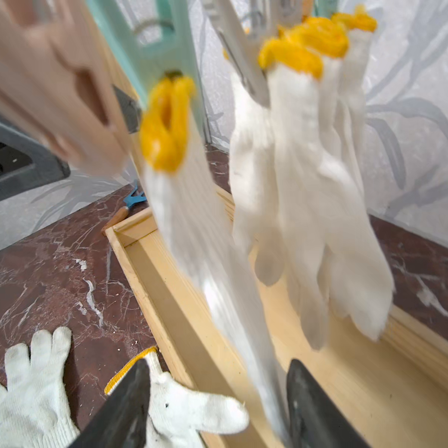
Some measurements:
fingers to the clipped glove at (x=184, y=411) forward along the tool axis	0.080 metres
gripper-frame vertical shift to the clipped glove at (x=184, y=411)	Down 0.171 metres
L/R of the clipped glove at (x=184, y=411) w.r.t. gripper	Left
